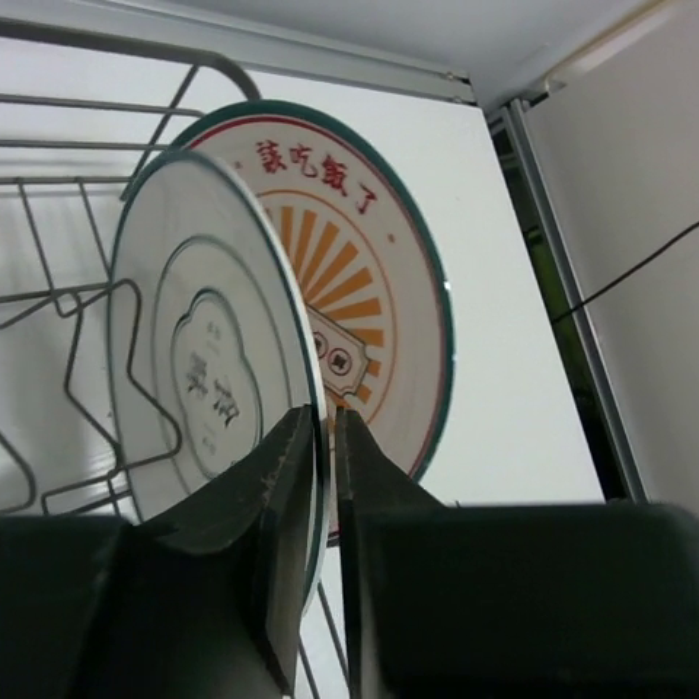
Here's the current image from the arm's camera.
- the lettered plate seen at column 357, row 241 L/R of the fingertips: Right.
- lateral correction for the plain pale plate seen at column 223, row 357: Left.
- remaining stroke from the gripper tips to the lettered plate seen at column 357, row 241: 9.6 cm.
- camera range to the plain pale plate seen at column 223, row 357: 19.6 cm.
